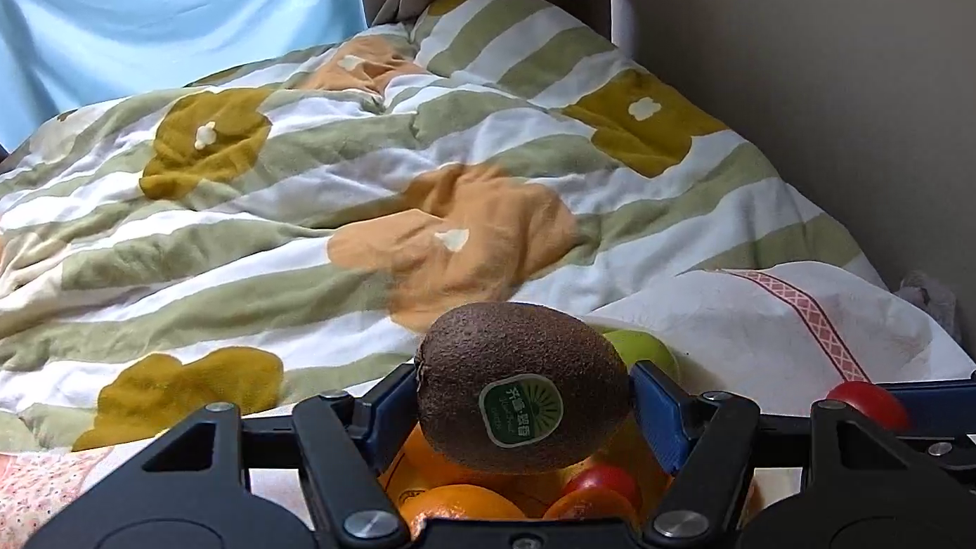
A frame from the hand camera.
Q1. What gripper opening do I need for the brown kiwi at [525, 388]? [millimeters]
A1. Somewhere near 56 mm.

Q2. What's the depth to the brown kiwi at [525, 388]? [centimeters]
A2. Roughly 12 cm.

